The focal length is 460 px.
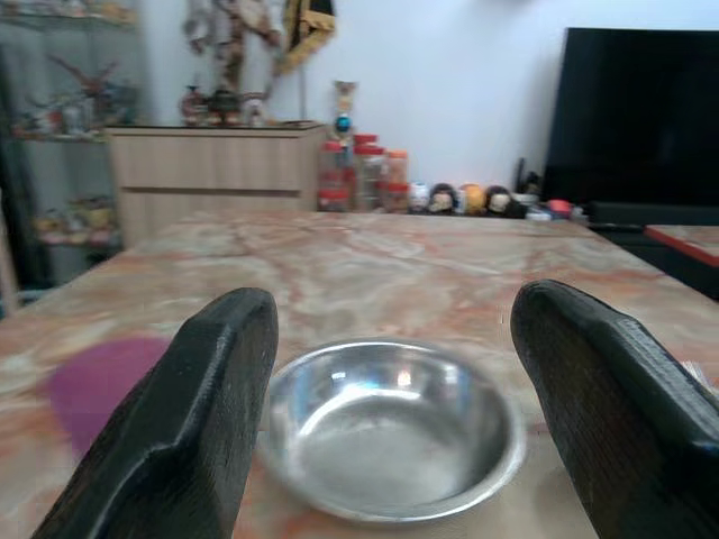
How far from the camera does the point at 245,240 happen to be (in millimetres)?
822

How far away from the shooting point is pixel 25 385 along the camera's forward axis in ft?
1.280

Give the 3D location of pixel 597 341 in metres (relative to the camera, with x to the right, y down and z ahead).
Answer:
(0.038, 0.011, 0.072)

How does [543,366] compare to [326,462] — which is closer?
[543,366]

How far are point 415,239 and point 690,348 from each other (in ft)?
1.543

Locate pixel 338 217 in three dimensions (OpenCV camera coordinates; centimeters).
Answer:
(-5.1, -11.8, 100.9)

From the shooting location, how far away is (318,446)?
32.2cm

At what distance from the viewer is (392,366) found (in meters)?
0.372

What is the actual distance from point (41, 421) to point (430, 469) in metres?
0.297

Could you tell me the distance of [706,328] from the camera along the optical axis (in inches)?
20.90

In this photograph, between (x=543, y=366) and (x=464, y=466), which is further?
(x=464, y=466)

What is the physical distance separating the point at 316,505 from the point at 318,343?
235 mm

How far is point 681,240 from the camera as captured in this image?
0.921 metres

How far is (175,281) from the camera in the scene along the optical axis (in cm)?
62.7

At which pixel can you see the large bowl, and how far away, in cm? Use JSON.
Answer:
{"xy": [392, 427], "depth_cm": 34.3}

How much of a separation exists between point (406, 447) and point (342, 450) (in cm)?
4.6

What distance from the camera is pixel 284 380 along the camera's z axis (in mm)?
332

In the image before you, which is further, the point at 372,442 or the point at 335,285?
the point at 335,285
